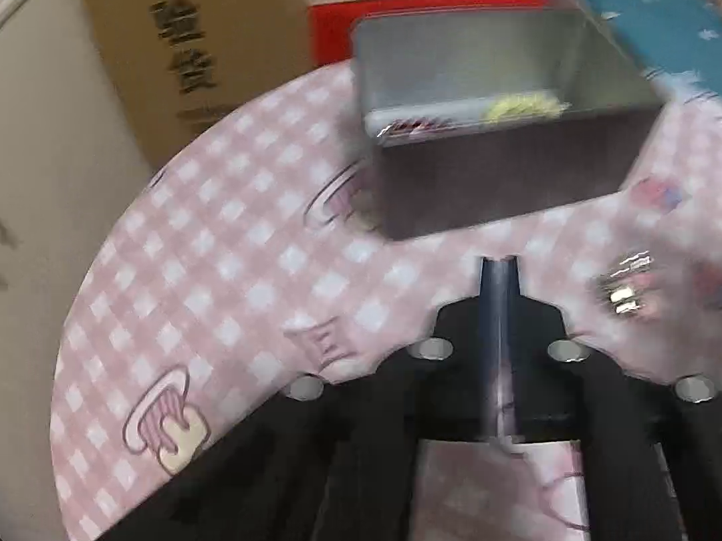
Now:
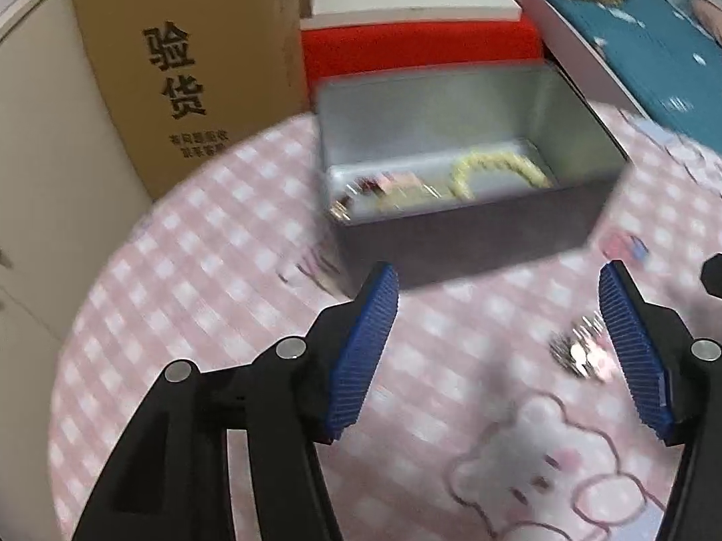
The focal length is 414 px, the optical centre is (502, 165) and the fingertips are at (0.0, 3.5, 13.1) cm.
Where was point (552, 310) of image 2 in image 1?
[591, 250]
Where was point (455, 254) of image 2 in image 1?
[496, 189]
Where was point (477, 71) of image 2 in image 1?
[517, 13]
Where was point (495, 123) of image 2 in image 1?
[528, 70]
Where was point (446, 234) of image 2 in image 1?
[490, 165]
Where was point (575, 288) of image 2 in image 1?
[613, 230]
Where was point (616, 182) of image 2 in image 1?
[652, 126]
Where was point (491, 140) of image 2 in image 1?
[523, 88]
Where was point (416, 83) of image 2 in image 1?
[456, 23]
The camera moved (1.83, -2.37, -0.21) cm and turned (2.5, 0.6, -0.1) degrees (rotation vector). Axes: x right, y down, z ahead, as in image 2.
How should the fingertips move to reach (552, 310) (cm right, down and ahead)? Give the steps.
In image 1: (591, 250)
Lens distortion: too large to triangulate
Depth by eye ≈ 21.1 cm
Right of the camera ≈ 2.6 cm
Down from the camera ≈ 7.8 cm
Offset = (right, down, depth) - fingertips = (2.6, 7.8, 21.1) - (0.0, 3.5, 13.1) = (2.6, 4.3, 8.0) cm
Between the fingers? no
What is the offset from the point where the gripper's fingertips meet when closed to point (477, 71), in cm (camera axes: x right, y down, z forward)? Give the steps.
In image 1: (517, 13)
Lens distortion: too large to triangulate
Depth by eye ≈ 23.7 cm
Right of the camera = (x - centre x) · depth / focal length = (477 - 502) · 23.7 / 414 = -1.4 cm
Down from the camera = (y - centre y) · depth / focal length = (71 - 165) · 23.7 / 414 = -5.4 cm
Offset = (right, down, depth) - fingertips = (-1.4, -5.4, 23.7) - (0.0, 3.5, 13.1) = (-1.4, -8.9, 10.6) cm
Between the fingers? no
